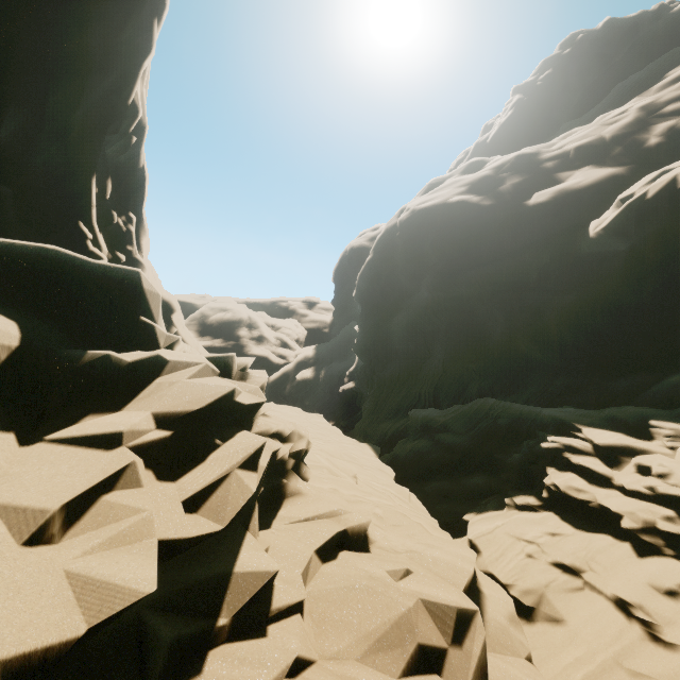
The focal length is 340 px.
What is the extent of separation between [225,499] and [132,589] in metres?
1.29

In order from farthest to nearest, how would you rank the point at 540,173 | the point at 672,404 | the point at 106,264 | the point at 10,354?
the point at 540,173 > the point at 672,404 > the point at 106,264 > the point at 10,354

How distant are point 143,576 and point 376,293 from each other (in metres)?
47.4

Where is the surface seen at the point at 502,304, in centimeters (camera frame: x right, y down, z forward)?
(1259, -277, 2642)

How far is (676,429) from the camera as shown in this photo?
12969 millimetres

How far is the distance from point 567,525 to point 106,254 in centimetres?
2297

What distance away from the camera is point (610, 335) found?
19.5m

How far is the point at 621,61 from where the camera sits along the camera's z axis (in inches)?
1774

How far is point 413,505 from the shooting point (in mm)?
12500

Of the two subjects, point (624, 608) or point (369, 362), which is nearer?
point (624, 608)

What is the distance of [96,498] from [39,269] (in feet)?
8.24

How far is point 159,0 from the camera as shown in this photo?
12.3 metres

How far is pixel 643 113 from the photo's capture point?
2931 centimetres

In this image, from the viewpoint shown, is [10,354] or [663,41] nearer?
[10,354]

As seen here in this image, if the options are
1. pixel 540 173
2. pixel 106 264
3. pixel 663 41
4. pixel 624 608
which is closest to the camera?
pixel 106 264

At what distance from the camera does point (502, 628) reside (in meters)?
5.45

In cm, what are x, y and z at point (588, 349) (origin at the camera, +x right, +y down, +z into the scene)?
(1495, 54, 2048)

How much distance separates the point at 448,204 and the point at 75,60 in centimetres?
3188

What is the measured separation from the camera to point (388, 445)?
33.4 m

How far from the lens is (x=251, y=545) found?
11.9ft

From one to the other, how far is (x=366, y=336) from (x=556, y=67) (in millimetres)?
49949

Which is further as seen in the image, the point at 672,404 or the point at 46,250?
the point at 672,404

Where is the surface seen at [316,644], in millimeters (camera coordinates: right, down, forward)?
(-244, 3107, 3471)
